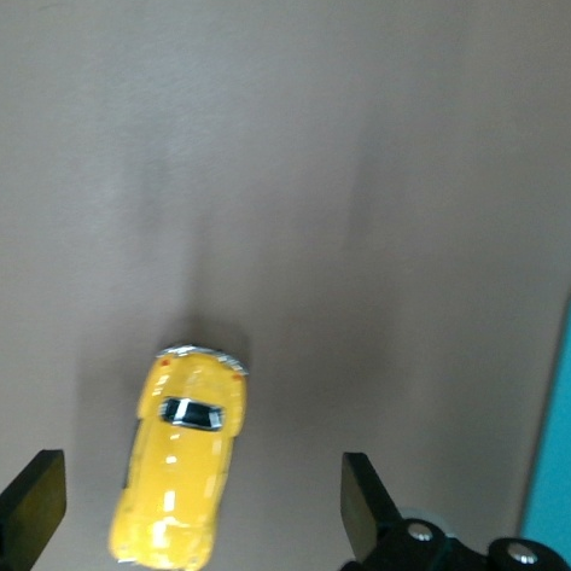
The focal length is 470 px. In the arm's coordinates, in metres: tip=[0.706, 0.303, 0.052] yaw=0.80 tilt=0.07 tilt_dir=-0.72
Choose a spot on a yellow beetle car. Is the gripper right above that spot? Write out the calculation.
Yellow beetle car: at (191, 408)
Going straight down, the gripper lands at: (209, 421)
Error right in the picture: about -0.008 m
Error up in the picture: about 0.006 m
Picture right, in the arm's axes = (cos(yaw), sin(yaw)) = (cos(0.80), sin(0.80)) = (0.697, 0.717)
Picture up, in the arm's axes = (-sin(yaw), cos(yaw)) = (-0.717, 0.697)
Move = error right * picture right + error up * picture up = -0.008 * (0.697, 0.717) + 0.006 * (-0.717, 0.697) = (-0.010, -0.002) m
Target = tip + move = (0.706, 0.303) + (-0.010, -0.002) = (0.696, 0.301) m
Length of the move = sqrt((-0.010)^2 + (-0.002)^2) = 0.010 m
Lined up (within 0.02 m)? 0.010 < 0.02, so yes
